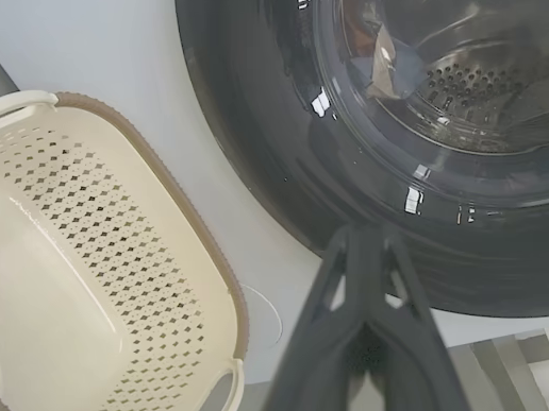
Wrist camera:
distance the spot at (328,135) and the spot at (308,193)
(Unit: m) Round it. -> I get 0.05 metres.
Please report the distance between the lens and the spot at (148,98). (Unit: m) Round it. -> 0.51 metres from the camera.
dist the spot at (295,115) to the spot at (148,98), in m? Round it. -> Around 0.16 metres.
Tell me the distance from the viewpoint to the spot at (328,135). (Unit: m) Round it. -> I'd estimate 0.44 metres.
